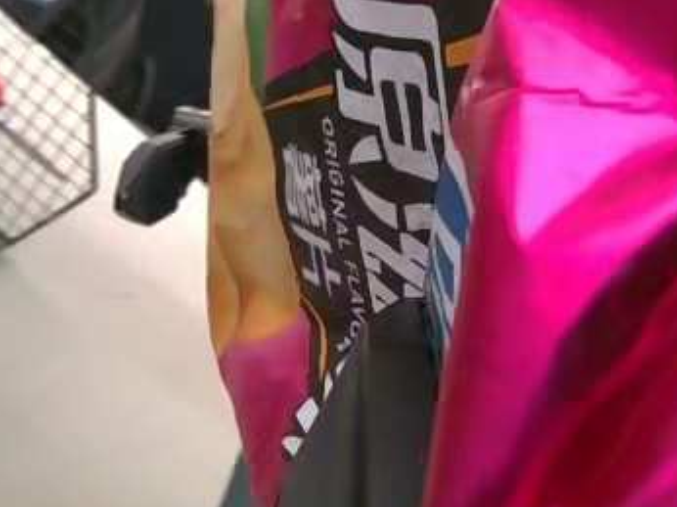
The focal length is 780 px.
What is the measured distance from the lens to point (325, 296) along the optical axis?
0.428 feet

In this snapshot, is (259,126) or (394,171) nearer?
(394,171)

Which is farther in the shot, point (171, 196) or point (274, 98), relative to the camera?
point (171, 196)

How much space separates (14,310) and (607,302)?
447mm

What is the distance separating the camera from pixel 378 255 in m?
0.11

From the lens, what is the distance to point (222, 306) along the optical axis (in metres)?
0.17

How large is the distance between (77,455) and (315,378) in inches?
12.15

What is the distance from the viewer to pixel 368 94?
106 millimetres

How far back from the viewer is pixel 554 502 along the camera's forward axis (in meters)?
0.07

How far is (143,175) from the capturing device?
0.808ft

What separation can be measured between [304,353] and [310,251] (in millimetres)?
20

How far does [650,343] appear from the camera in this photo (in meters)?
0.07

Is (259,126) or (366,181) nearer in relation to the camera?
(366,181)

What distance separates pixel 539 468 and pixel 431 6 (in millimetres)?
54

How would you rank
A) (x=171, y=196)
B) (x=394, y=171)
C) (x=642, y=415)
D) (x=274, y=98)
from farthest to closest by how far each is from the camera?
(x=171, y=196) → (x=274, y=98) → (x=394, y=171) → (x=642, y=415)

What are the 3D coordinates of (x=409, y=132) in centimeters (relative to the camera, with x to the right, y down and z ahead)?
(0.9, -1.6, 10.1)

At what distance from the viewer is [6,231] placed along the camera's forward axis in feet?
1.68

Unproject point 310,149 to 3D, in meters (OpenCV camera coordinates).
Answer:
(-0.005, -0.017, 0.124)

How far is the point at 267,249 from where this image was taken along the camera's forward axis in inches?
5.80

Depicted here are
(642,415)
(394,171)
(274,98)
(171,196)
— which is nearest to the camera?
(642,415)

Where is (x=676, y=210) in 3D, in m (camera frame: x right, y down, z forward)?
(0.029, -0.004, 0.065)

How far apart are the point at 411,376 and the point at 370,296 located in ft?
0.11

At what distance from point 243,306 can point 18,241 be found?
403mm
